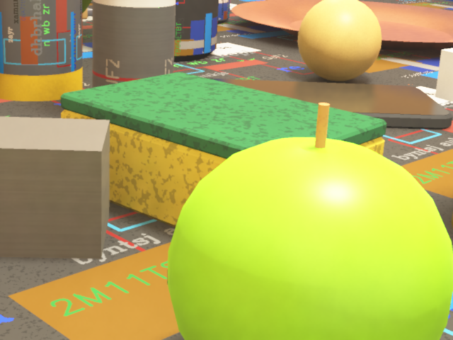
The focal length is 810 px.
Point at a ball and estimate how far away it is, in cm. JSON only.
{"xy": [339, 39], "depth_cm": 52.4}
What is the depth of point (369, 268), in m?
0.164
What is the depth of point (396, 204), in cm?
17.3
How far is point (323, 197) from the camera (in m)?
0.169
